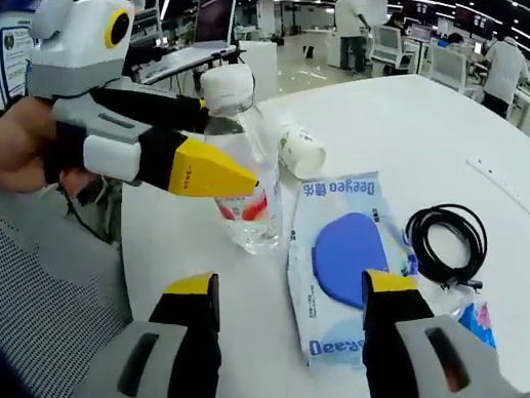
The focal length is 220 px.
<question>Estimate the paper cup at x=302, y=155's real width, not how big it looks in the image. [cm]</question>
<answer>5.0</answer>
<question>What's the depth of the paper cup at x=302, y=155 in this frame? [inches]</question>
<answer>10.4</answer>
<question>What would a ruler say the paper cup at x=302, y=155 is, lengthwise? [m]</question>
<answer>0.073</answer>
